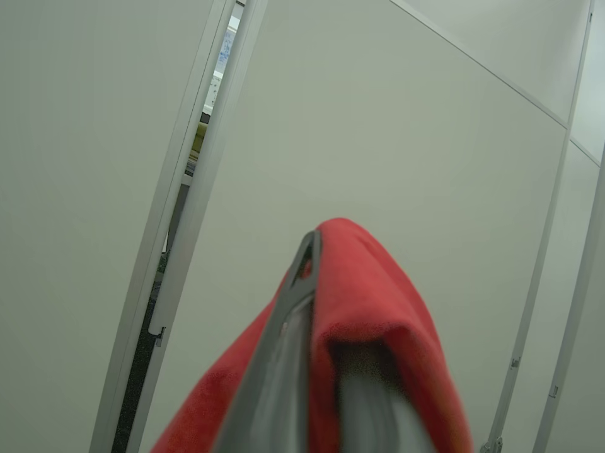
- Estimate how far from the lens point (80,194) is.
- 18.3 inches
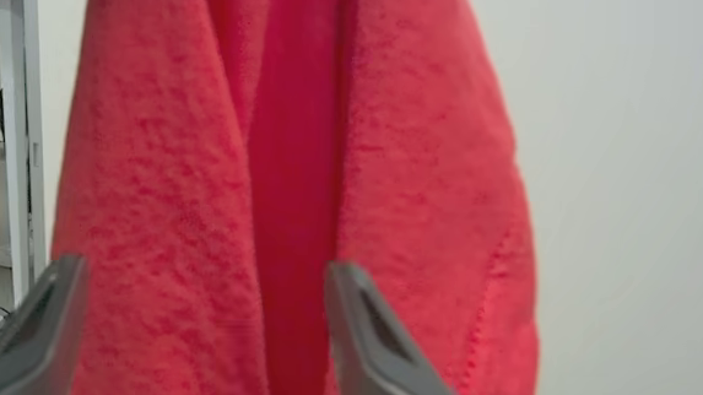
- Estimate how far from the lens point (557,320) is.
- 25.9 inches
